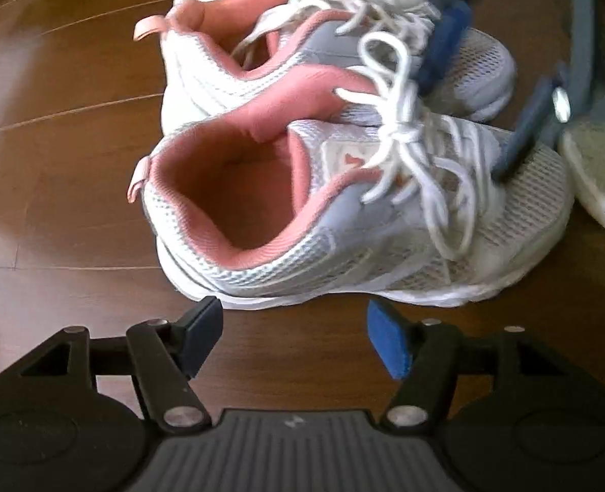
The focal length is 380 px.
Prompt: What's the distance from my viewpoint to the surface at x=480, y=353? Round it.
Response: ~9 centimetres.

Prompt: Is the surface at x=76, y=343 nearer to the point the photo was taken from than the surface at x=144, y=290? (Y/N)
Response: Y.

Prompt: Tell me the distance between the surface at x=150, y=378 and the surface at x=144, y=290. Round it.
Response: ~16 centimetres.

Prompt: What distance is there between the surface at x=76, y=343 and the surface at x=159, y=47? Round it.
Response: ~29 centimetres.

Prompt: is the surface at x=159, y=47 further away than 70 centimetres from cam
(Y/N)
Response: N.

